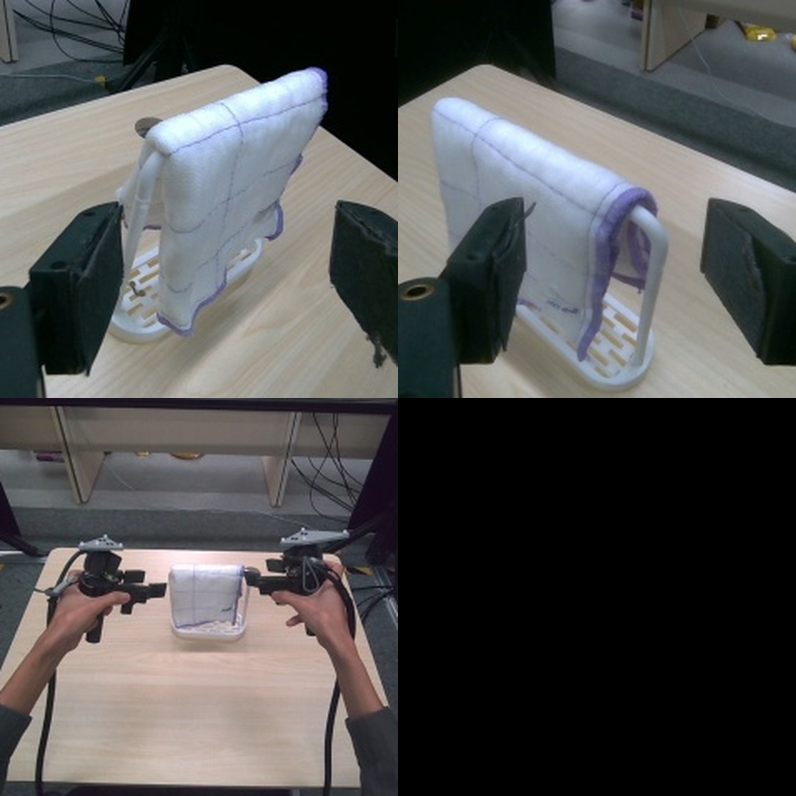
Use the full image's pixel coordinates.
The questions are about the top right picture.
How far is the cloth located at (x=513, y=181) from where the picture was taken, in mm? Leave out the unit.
178
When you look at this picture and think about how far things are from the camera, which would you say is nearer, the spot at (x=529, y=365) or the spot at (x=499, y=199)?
spot at (x=499, y=199)
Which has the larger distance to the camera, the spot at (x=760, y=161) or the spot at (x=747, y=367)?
spot at (x=760, y=161)
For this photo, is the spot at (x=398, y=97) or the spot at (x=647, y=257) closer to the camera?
spot at (x=647, y=257)
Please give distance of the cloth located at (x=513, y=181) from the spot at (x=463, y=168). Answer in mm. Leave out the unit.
43
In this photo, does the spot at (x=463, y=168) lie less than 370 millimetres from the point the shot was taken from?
Yep
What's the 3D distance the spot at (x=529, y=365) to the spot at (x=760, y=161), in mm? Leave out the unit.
1258
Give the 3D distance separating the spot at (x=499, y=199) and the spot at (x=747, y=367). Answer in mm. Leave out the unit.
241
